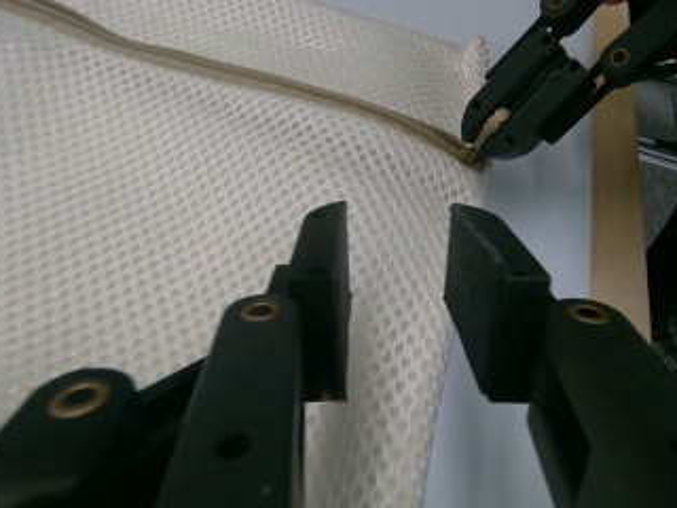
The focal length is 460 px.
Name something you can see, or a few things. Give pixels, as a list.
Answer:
- mesh [134, 191]

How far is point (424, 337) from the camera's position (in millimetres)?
133

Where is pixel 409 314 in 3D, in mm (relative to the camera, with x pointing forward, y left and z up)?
(136, -21, -18)

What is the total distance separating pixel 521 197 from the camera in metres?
0.172

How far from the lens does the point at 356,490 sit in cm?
11.0

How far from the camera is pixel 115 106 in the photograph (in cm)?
16.8

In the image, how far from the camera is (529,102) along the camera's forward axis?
13.8 centimetres

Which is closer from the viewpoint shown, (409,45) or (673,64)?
(673,64)

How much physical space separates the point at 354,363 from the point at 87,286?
0.077m

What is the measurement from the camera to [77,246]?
138 mm

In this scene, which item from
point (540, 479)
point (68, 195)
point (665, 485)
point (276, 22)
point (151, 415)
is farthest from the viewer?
point (276, 22)

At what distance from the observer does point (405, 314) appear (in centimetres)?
13.6

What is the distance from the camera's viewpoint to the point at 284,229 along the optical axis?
14.7 cm

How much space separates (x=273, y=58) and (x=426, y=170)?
8.2 centimetres

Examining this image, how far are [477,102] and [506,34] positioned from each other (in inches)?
4.20

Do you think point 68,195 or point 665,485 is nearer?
point 665,485

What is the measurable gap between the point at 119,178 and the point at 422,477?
12.9cm

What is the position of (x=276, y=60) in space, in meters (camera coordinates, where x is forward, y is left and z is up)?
(0.190, 0.025, 0.079)
